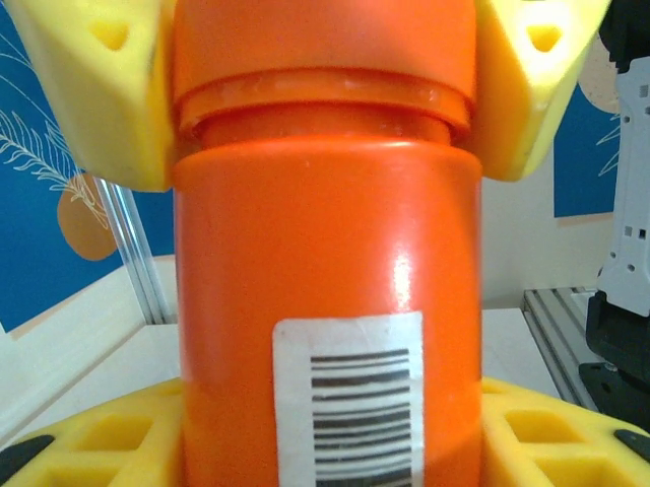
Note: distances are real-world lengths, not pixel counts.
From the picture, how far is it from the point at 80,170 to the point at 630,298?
32.21 inches

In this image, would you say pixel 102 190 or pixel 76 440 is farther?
pixel 102 190

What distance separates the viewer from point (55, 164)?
2.202ft

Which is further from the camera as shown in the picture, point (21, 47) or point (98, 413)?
point (21, 47)

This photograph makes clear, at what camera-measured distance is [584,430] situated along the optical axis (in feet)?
0.203

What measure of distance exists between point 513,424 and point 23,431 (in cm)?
69.7

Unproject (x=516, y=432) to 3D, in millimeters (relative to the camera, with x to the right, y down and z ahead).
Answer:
(33, 33, 69)

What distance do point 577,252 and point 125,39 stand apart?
72.4cm

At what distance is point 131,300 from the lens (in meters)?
0.806

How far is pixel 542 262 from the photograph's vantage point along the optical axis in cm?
65.1

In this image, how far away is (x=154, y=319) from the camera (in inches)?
33.12

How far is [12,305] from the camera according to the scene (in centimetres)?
58.0

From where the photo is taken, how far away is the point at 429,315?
53 millimetres

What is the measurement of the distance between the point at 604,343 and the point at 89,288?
2.500ft

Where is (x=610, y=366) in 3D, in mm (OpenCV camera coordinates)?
(325, 141, 451)

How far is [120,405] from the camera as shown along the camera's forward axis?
0.071 metres

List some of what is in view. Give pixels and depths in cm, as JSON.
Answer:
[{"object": "white barcode label", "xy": [350, 401], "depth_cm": 5.1}]

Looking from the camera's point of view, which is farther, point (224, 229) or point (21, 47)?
point (21, 47)
